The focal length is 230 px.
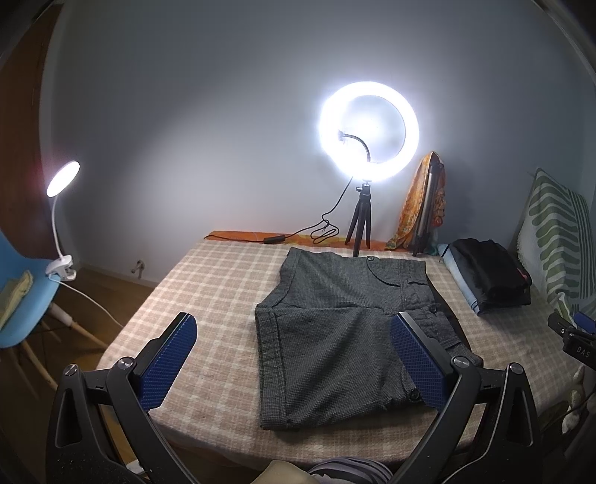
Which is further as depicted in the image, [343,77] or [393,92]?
[343,77]

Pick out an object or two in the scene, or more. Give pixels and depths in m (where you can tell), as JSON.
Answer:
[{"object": "ring light", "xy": [368, 131]}, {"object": "bed", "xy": [209, 283], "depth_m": 0.521}]

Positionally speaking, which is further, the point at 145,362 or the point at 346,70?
the point at 346,70

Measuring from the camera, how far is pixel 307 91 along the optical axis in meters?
0.535

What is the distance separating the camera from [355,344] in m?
0.355

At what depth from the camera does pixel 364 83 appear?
0.431 m

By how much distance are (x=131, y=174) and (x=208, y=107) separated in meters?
0.438

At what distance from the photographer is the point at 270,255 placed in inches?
25.28

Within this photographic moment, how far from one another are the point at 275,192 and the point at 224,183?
0.174 metres

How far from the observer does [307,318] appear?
39.0 centimetres

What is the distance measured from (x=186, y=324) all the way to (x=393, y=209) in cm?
70.1

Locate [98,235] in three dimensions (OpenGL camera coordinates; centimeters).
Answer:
(-106.8, 6.2, -91.5)

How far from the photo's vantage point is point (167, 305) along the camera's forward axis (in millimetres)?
446

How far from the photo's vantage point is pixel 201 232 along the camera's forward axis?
81.0cm

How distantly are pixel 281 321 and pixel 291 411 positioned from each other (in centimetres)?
16.7

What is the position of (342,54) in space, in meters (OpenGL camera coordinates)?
(0.136, 0.541, -0.465)

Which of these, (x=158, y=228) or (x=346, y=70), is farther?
(x=158, y=228)

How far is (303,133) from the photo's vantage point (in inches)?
23.60
